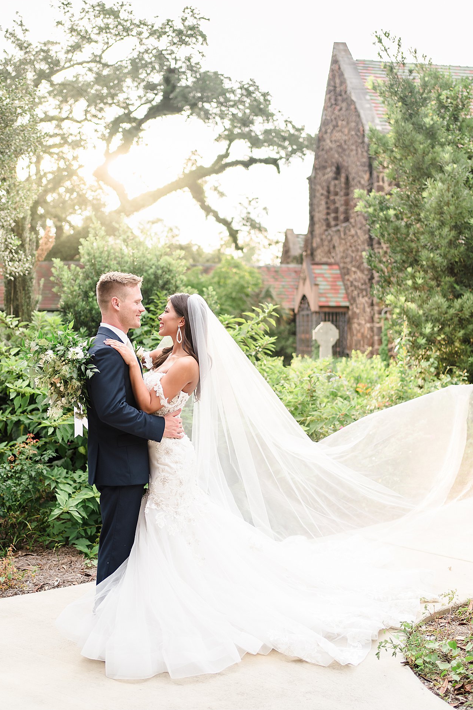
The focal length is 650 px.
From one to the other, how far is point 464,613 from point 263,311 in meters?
4.18

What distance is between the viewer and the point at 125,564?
142 inches

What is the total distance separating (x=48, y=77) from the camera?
25.3m

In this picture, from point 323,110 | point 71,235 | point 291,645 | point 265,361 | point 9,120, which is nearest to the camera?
point 291,645

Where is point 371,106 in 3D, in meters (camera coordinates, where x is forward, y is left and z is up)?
(19.08, -3.95, 7.25)

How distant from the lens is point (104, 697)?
3.05 m

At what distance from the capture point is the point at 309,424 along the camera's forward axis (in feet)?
22.6

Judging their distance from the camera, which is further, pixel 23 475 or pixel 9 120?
pixel 9 120

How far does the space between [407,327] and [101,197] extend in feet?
74.3

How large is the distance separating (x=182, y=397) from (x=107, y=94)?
82.8ft

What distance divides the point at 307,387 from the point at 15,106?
10.7 m

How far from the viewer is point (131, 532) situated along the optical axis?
3.65 metres

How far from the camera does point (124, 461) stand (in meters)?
3.57

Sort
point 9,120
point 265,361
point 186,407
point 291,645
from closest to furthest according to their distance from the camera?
1. point 291,645
2. point 186,407
3. point 265,361
4. point 9,120

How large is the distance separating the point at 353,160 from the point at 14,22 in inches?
566

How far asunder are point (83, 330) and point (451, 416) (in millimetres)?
4341

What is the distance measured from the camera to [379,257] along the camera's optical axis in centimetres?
920

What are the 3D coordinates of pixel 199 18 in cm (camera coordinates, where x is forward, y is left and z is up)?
(2685, 153, 1382)

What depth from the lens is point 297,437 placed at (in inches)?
184

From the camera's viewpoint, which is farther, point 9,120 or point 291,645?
point 9,120

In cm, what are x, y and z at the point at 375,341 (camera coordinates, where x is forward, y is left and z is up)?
(1841, -390, 38)

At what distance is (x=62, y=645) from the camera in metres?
3.63

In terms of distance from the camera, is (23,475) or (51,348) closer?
(51,348)
